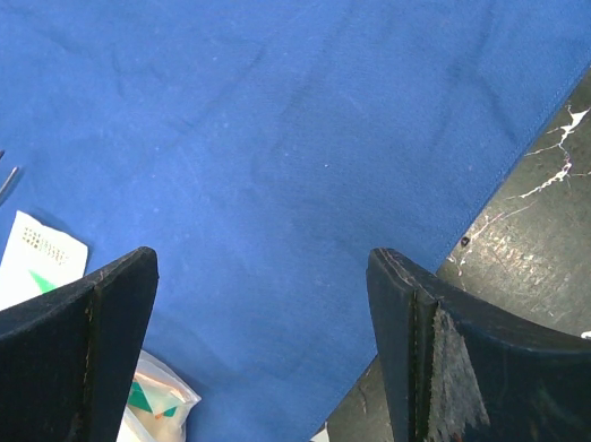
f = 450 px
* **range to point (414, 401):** 10.2 centimetres
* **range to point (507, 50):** 21.4 centimetres
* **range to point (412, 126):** 22.4 centimetres
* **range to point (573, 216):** 21.3 centimetres
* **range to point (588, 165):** 21.2 centimetres
